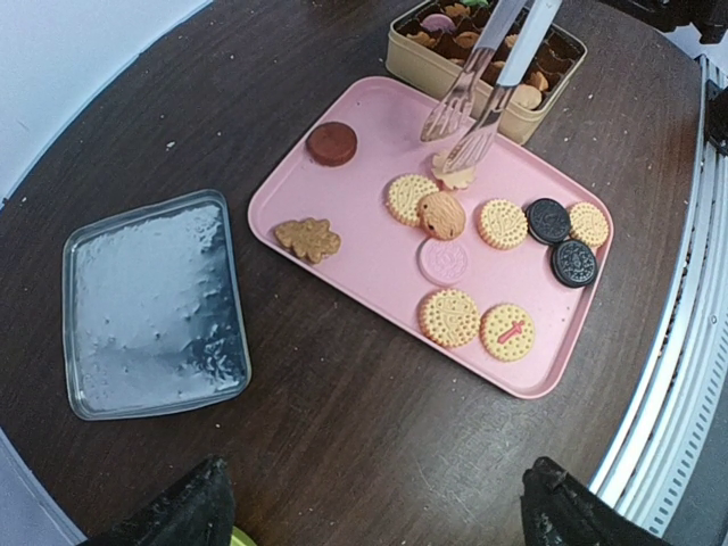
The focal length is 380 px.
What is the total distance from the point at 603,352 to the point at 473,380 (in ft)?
0.442

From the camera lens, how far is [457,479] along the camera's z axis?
10.89 inches

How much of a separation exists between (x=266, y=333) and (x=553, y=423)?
255 millimetres

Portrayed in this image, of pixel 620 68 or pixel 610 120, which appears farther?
pixel 620 68

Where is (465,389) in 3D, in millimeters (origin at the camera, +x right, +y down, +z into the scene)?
(75, 85, 297)

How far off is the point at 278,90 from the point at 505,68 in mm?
259

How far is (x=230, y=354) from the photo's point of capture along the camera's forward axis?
29.1cm

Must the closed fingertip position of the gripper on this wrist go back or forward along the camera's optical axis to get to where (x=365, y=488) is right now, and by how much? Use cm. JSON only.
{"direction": "forward", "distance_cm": 17.9}

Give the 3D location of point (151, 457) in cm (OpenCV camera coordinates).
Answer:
(-18.7, 14.6, 26.5)

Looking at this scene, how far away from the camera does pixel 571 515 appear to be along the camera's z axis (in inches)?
2.55

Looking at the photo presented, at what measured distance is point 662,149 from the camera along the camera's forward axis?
389 mm

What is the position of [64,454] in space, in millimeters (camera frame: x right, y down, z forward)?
(-291, 160, 255)

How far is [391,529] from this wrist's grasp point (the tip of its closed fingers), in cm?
22.2

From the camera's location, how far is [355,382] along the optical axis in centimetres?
29.4

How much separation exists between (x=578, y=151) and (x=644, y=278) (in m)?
0.157

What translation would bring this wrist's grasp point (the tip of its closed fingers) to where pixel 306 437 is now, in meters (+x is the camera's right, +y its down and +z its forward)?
(-0.053, 0.066, 0.187)

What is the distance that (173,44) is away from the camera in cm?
39.2

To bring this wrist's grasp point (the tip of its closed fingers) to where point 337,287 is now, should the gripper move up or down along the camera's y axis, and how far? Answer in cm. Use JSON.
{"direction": "up", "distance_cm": 5.1}

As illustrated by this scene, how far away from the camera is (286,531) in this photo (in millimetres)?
257

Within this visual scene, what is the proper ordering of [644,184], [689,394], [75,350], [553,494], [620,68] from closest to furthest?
[553,494] → [75,350] → [689,394] → [644,184] → [620,68]

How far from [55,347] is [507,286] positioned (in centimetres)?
43.3

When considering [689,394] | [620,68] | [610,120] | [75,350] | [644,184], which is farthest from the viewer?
[620,68]

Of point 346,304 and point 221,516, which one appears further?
point 346,304

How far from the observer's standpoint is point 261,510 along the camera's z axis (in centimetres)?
26.1

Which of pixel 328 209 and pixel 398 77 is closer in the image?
pixel 328 209

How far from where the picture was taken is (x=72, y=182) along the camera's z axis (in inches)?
13.01

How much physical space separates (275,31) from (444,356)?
42.8 centimetres
